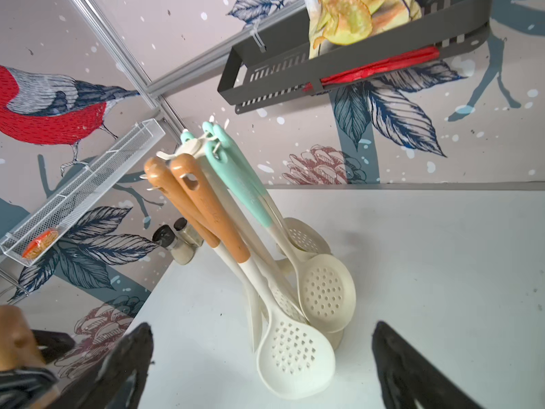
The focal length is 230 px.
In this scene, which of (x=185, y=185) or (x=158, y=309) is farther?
(x=158, y=309)

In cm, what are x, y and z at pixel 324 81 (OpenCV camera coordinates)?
(8.1, -18.1, 36.6)

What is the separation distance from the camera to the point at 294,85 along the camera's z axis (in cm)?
37.8

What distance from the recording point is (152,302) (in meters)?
0.698

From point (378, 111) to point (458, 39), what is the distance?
25.6cm

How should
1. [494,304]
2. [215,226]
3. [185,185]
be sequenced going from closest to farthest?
1. [185,185]
2. [215,226]
3. [494,304]

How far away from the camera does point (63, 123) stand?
57.5cm

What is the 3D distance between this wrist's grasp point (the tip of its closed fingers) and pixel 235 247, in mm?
147

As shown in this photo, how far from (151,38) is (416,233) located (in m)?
0.805

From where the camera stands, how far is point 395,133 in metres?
0.558

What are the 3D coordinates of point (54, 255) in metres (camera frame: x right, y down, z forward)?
(-0.576, 0.125, 0.572)

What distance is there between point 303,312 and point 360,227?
30.8 centimetres

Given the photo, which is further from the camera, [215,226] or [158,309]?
[158,309]

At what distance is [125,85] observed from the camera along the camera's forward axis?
68.8cm

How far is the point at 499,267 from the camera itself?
0.408 m

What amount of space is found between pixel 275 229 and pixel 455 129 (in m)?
0.478

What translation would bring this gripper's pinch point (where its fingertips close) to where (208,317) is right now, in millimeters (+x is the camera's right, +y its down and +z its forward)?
(-158, 218, 481)

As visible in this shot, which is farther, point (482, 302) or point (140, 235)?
point (140, 235)

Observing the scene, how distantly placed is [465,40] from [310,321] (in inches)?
14.90

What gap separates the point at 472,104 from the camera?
46.2 centimetres

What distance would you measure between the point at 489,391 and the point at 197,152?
0.470m

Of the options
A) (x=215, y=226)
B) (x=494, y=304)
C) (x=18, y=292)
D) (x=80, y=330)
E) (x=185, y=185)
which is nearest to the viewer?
(x=185, y=185)

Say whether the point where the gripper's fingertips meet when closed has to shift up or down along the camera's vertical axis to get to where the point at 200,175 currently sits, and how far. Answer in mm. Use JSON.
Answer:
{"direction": "up", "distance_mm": 73}

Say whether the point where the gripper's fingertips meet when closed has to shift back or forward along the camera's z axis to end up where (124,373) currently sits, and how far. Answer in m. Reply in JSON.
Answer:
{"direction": "back", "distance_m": 0.019}

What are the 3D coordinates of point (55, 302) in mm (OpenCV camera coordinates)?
(-575, 242, 576)

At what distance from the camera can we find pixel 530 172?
0.488 m

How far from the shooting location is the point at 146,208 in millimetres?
764
